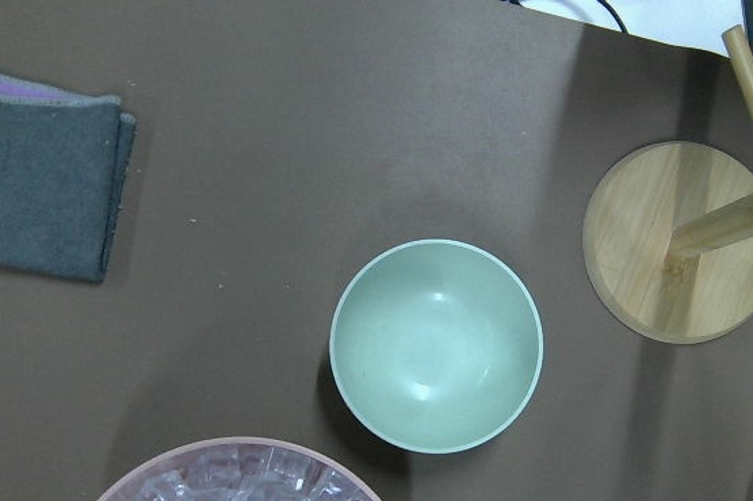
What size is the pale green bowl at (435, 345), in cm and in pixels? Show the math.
True size ≈ 13.4 cm
Edge pixels: (360, 421), (511, 271)
Size in the image = √((511 - 360)² + (421 - 271)²) = 213 px
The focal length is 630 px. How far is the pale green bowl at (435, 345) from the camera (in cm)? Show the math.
Depth = focal length · true size / size in the image = 630 · 13.4 / 213 = 39.6 cm
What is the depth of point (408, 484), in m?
0.440
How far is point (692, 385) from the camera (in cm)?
46.3
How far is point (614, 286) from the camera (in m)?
0.452
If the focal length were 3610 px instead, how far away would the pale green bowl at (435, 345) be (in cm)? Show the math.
Depth = focal length · true size / size in the image = 3610 · 13.4 / 213 = 227.1 cm
